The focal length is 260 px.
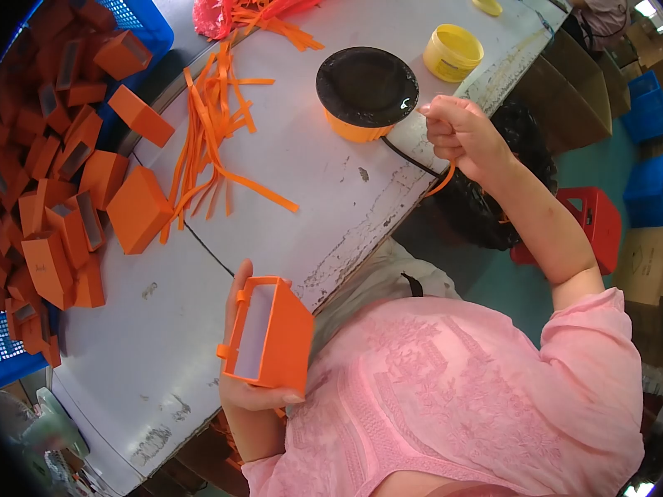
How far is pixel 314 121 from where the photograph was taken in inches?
12.35

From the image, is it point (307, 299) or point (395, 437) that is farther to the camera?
point (307, 299)

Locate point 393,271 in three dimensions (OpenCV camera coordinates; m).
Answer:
(0.108, 0.041, 0.437)

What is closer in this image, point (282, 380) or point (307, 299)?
point (282, 380)

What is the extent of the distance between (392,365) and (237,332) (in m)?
0.151

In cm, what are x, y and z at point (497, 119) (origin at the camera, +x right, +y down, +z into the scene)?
(57.6, -45.1, 67.0)

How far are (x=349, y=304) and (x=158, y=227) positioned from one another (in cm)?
32.9

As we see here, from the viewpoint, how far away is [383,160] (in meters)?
0.314

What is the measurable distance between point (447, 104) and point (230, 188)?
27.8 cm

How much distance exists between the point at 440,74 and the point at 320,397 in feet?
1.531

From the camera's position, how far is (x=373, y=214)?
316 mm

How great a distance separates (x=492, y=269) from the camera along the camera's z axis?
105.4cm

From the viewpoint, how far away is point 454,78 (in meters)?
0.290

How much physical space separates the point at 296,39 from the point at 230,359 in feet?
1.454

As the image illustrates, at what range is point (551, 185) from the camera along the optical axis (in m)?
0.613

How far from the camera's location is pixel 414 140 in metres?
0.315

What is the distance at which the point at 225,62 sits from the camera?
11.93 inches

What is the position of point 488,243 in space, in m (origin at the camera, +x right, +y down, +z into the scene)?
(0.458, -0.013, 0.649)

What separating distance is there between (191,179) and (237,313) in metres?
0.214

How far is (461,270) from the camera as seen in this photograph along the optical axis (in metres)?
1.083
